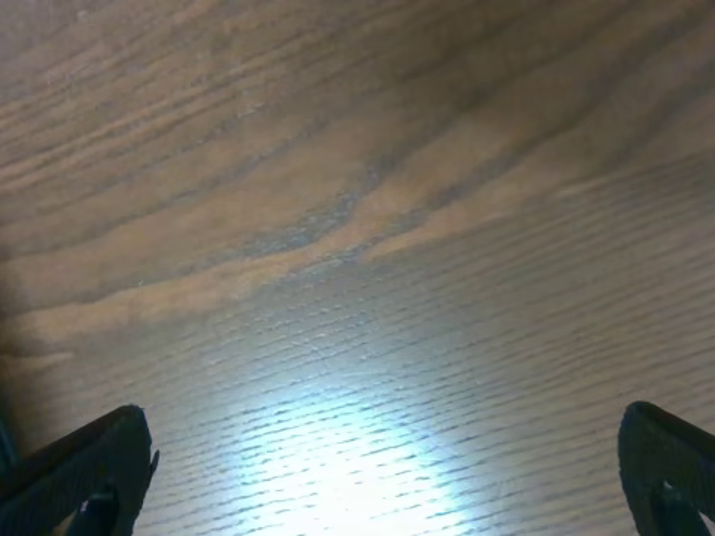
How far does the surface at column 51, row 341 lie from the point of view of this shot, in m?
About 0.223 metres

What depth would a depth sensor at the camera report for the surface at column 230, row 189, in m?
About 0.199 metres

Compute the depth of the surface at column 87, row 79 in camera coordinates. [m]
About 0.207 metres

